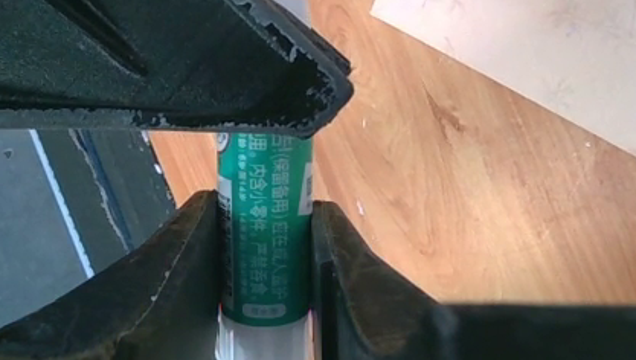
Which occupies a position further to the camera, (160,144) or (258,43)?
(160,144)

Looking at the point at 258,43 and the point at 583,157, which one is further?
the point at 583,157

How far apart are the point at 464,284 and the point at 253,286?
21.2 cm

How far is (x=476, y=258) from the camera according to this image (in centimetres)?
31.8

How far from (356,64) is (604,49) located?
0.12 metres

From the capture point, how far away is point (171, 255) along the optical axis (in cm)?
10.7

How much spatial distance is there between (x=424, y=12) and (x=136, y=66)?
0.21 m

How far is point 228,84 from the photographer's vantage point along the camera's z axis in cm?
11.3

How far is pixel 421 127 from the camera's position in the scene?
12.40 inches

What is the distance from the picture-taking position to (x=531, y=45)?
273mm

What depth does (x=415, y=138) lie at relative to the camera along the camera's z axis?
31.8 centimetres

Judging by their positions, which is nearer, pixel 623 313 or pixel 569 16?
pixel 623 313

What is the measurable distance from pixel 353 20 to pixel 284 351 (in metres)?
0.22

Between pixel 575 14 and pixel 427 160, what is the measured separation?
0.312ft

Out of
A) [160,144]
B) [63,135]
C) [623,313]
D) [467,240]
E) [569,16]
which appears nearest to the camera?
[623,313]

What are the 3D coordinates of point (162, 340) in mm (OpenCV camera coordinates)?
(-20, 20, 84)

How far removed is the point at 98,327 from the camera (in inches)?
3.09

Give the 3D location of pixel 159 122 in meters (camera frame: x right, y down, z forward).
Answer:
(-0.028, -0.010, 0.115)

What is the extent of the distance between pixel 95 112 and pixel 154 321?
1.86 inches

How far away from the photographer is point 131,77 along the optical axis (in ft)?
0.37

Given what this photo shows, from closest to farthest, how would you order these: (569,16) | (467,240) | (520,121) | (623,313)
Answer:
(623,313)
(569,16)
(520,121)
(467,240)

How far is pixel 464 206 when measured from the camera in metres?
0.31

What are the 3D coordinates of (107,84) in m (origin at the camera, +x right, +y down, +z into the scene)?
(-0.037, -0.017, 0.113)
